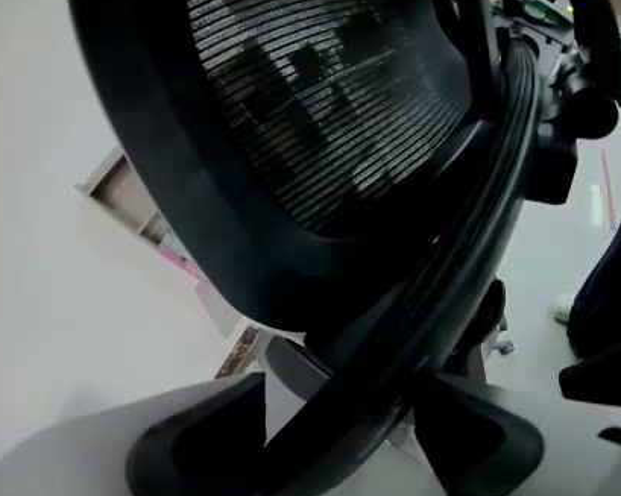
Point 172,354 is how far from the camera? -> 91.5 centimeters
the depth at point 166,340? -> 89.6 centimeters
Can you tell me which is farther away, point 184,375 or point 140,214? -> point 184,375
